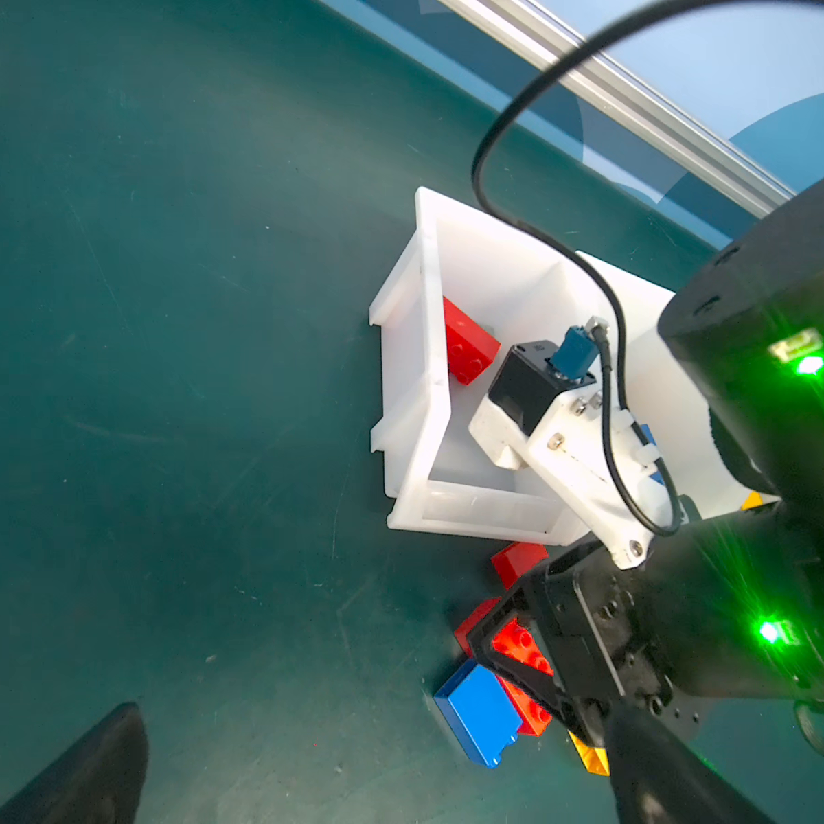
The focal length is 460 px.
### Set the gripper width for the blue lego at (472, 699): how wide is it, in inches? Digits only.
1.3

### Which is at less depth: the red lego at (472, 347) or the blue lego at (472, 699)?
blue lego

